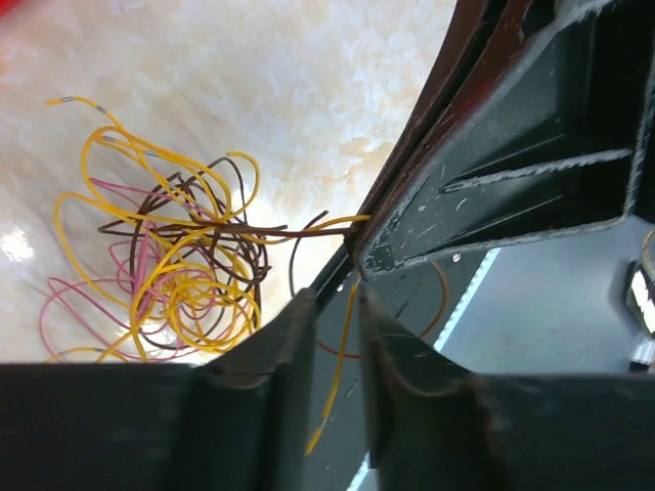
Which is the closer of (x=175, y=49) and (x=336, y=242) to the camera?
(x=175, y=49)

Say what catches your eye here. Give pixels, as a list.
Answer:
- cables (185, 266)

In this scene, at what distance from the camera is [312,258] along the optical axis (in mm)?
288

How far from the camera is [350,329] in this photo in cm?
30.5

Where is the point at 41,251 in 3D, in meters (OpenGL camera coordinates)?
(-0.145, -0.002, -0.197)

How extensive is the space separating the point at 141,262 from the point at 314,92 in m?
0.161

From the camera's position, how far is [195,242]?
0.232 meters

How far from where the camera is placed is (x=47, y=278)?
0.651 ft

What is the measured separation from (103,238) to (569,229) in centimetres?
21.4

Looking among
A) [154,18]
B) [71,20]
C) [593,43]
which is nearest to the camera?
[593,43]

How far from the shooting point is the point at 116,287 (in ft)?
0.710

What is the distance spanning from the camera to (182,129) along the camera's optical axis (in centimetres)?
23.2

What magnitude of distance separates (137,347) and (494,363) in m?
0.345

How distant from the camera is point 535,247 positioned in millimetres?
447

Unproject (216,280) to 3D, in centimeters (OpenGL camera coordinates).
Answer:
(-7.1, -2.1, -24.4)

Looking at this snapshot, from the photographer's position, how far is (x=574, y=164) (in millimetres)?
105

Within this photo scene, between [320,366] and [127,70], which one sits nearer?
[127,70]

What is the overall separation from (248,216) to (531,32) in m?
0.199
